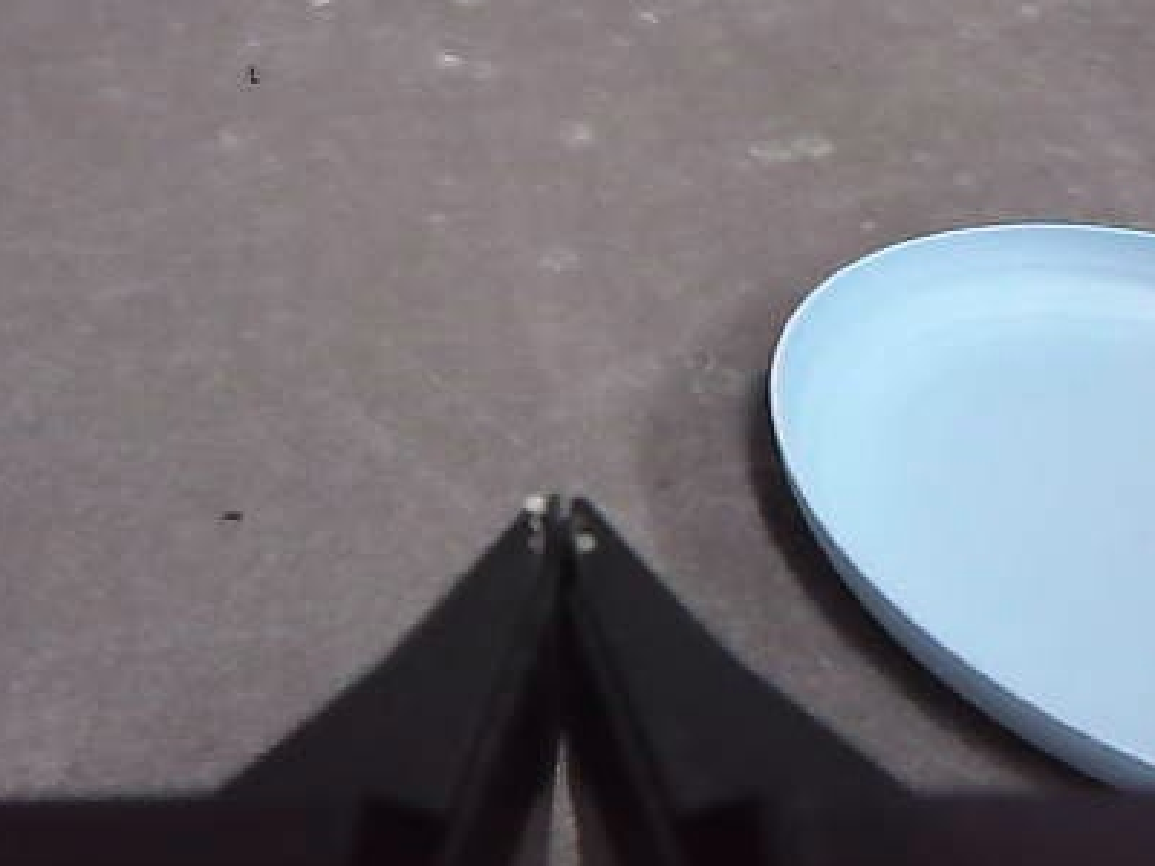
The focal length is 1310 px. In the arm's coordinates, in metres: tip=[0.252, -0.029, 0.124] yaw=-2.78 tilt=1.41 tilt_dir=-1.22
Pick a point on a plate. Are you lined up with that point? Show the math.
Plate: at (1136, 477)
Going straight down, the gripper lands: below the image
Gap right in the image: about 0.146 m
Gap up in the image: about 0.153 m
Image right, in the arm's axes = (cos(yaw), sin(yaw)) = (cos(-2.78), sin(-2.78)) = (-0.935, -0.354)
Image up, in the arm's axes = (-sin(yaw), cos(yaw)) = (0.354, -0.935)
Move = gap right * image right + gap up * image up = 0.146 * (-0.935, -0.354) + 0.153 * (0.354, -0.935) = (-0.082, -0.195) m
Goal = tip + move = (0.252, -0.029) + (-0.082, -0.195) = (0.170, -0.224) m
Length of the move = sqrt((-0.082)^2 + (-0.195)^2) = 0.212 m
Lined up (within 0.02 m)? 0.212 >= 0.02, so no
